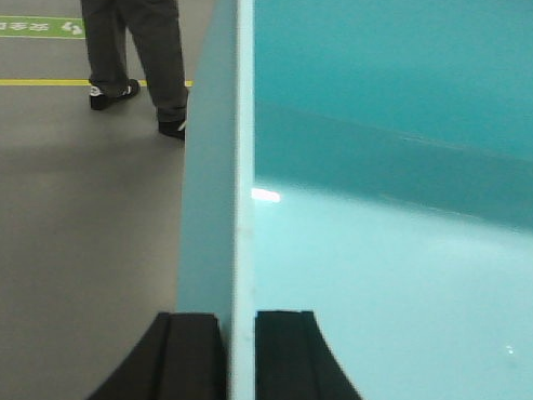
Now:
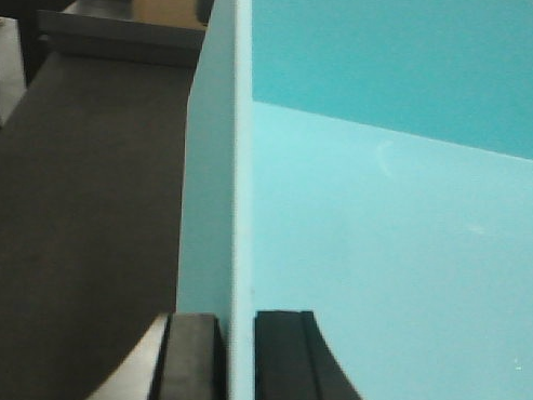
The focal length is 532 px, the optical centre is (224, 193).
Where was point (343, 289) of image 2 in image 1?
[341, 295]
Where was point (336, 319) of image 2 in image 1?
[336, 327]
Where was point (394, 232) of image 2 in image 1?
[389, 235]
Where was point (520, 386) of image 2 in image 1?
[512, 386]
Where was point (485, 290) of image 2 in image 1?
[478, 290]
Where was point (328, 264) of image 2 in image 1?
[326, 270]
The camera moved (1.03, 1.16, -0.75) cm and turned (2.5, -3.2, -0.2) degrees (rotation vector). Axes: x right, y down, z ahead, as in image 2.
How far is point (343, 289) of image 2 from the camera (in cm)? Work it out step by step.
Same point in image 1: (341, 295)
Lens distortion: small
With the camera's turn undone = (341, 295) rotated by (-2.5, 3.2, 0.2) degrees = (373, 321)
Shift in y = 321 − 289 = 32 px
Pixels from centre = 321 − 193 = 128 px
Depth = (focal length × move down − pixels from centre × move ahead) ÷ shift = (532 × 1.16 − 128 × (-0.75)) ÷ 32 = (617.12 − (-96)) ÷ 32 = 713.12 ÷ 32 = 22.3 cm
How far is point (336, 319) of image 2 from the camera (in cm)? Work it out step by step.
Same point in image 1: (336, 327)
Lens distortion: small
With the camera's turn undone = (336, 327) rotated by (-2.5, 3.2, 0.2) degrees = (368, 354)
Shift in y = 354 − 319 = 35 px
Pixels from centre = 354 − 193 = 161 px
Depth = (focal length × move down − pixels from centre × move ahead) ÷ shift = (532 × 1.16 − 161 × (-0.75)) ÷ 35 = (617.12 − (-120.75)) ÷ 35 = 737.87 ÷ 35 = 21.1 cm
